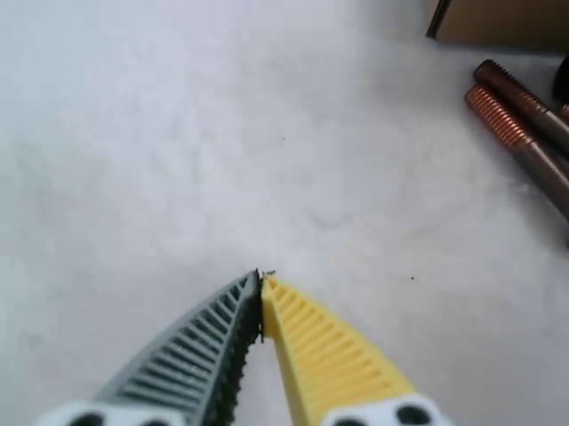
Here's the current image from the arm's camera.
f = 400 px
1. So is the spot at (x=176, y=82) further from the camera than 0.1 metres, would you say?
yes
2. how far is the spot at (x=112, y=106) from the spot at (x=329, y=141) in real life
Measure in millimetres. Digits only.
95
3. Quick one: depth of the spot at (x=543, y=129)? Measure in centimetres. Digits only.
14.4
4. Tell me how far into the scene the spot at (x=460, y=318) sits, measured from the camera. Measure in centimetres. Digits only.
14.2
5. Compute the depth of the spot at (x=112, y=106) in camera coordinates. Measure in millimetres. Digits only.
175
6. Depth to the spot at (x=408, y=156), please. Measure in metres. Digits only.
0.156
